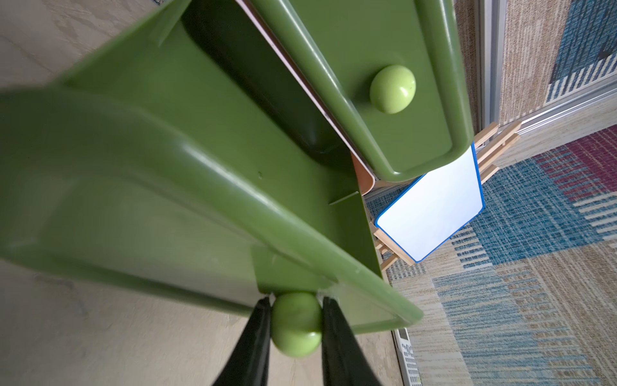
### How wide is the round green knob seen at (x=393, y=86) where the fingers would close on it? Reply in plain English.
It measures about 23 mm.

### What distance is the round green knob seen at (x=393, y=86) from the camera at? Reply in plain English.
Roughly 113 mm from the viewpoint.

